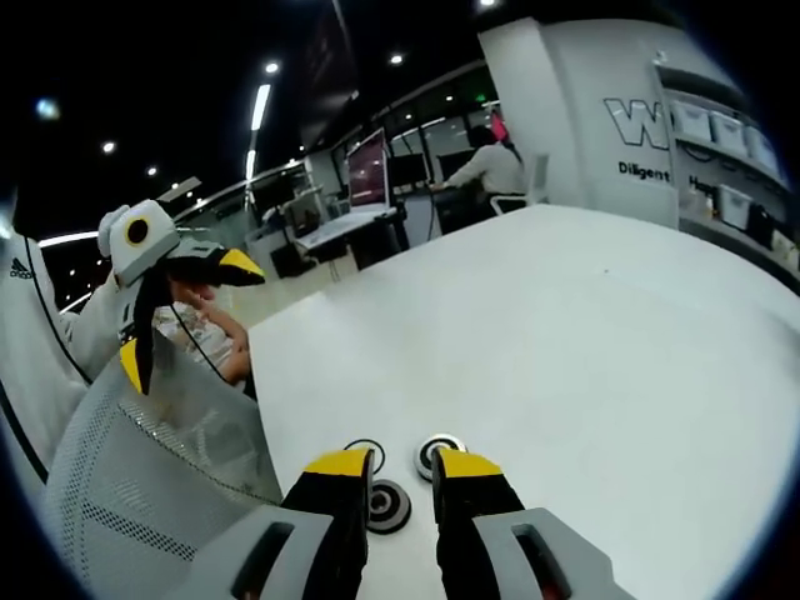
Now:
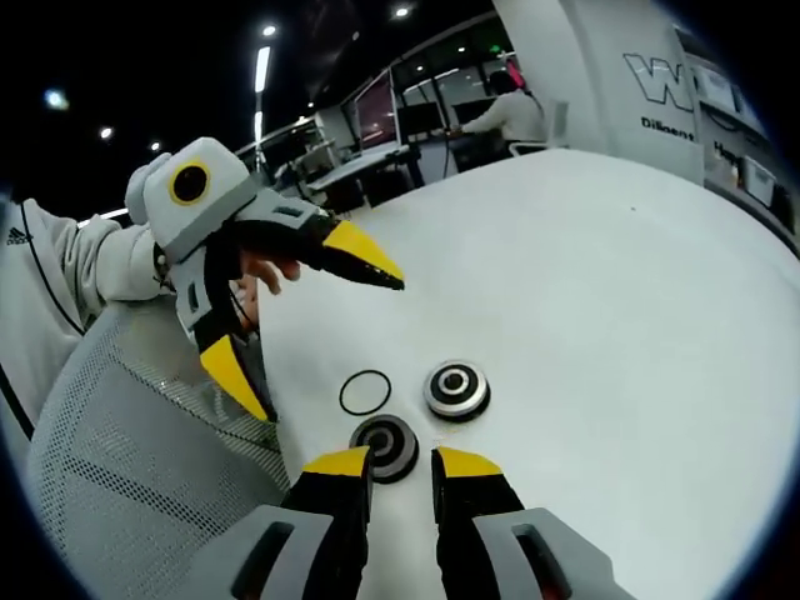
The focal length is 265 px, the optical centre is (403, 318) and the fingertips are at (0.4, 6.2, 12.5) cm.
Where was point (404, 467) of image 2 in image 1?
[400, 522]
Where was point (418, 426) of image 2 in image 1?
[410, 489]
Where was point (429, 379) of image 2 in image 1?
[418, 450]
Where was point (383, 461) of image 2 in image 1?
[381, 518]
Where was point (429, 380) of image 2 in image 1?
[418, 451]
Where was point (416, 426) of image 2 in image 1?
[409, 489]
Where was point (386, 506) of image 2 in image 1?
[382, 559]
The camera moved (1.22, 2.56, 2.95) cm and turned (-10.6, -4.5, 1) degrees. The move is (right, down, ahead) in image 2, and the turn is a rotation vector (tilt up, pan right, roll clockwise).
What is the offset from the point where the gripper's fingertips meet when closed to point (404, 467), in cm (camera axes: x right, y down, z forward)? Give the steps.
In image 1: (400, 522)
Lens distortion: large, but it has little effect on this depth
With the camera's turn undone = (400, 522) rotated by (10.6, 4.5, -1) degrees = (423, 453)
Parallax in x = 423 - 404 = 19 px
Pixels from centre = 423 - 403 = 20 px
Depth = (focal length * move right - pixels from centre * move ahead) / parallax = (265 * 1.22 - 20 * 2.95) / 19 = (323.3 - 59) / 19 = 264.3 / 19 = 13.9 cm
Right of the camera ~ 0.1 cm
Down from the camera ~ 8.8 cm
From the fingertips = (right, down, depth) - fingertips = (0.1, 8.8, 13.9) - (0.4, 6.2, 12.5) = (-0.3, 2.6, 1.4) cm
Would closing now pinch that exact spot? no
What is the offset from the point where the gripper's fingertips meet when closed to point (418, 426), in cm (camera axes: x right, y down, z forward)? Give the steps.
In image 1: (410, 489)
Lens distortion: too large to triangulate
Depth ~ 16.9 cm
Right of the camera ~ 1.0 cm
Down from the camera ~ 7.4 cm
From the fingertips = (right, down, depth) - fingertips = (1.0, 7.4, 16.9) - (0.4, 6.2, 12.5) = (0.6, 1.2, 4.4) cm
Would closing now pinch that exact spot? no
